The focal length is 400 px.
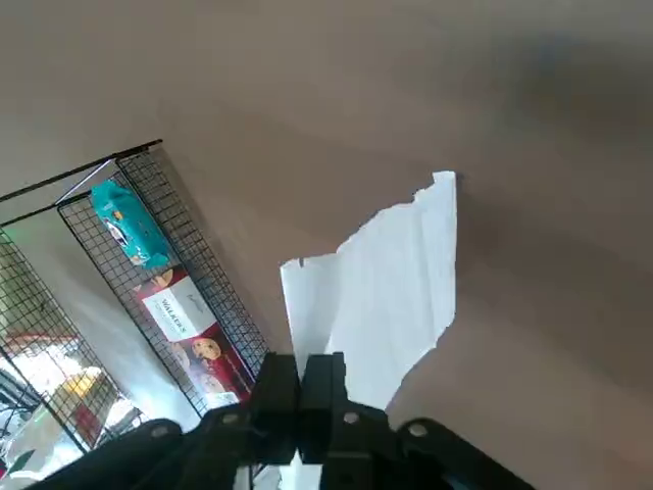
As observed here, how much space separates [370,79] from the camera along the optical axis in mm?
316

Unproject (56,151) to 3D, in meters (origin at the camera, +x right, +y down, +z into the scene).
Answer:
(-0.398, -0.142, 0.569)

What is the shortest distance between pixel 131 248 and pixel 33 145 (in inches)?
10.28

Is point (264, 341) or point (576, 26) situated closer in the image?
point (576, 26)

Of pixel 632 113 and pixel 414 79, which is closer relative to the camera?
pixel 632 113

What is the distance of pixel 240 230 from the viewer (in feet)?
1.528

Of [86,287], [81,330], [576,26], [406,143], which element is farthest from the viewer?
[81,330]

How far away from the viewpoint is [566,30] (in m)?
0.246

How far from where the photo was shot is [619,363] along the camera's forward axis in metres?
0.325

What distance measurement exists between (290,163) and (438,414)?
0.325m

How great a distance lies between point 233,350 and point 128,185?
25.6 centimetres

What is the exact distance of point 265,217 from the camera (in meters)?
0.438

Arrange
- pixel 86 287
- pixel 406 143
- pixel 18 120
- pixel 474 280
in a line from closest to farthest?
1. pixel 406 143
2. pixel 474 280
3. pixel 18 120
4. pixel 86 287

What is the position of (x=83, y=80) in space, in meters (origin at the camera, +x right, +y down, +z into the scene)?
(-0.299, -0.205, 0.474)

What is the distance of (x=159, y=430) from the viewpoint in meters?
0.096

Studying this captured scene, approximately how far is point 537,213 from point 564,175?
0.114 feet

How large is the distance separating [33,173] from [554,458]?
817mm

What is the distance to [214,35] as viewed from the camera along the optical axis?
36.4cm

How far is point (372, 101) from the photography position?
1.062 ft

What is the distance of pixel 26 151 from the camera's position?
608 mm

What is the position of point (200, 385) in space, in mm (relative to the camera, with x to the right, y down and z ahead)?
(-186, 196, 565)

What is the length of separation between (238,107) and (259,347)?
12.50 inches

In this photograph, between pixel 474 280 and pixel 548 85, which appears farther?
pixel 474 280
